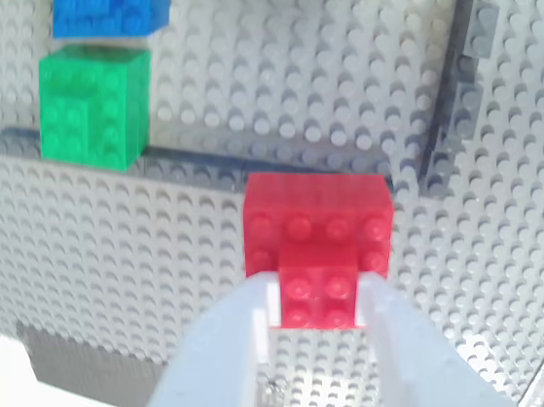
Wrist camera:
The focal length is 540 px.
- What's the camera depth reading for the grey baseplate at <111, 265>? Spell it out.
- twenty centimetres
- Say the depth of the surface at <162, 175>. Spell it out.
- seventeen centimetres
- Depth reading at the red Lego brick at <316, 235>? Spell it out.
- twelve centimetres
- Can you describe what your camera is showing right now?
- My camera is looking at a grey studded baseplate with red, green and blue toy building bricks on or above it, some dark grey strips across it, and blurry pale gripper fingers at the bottom.
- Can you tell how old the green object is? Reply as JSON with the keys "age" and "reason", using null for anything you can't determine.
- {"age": null, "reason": "The age of the green object can't be told from a photo."}
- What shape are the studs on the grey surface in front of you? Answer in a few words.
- Small and round
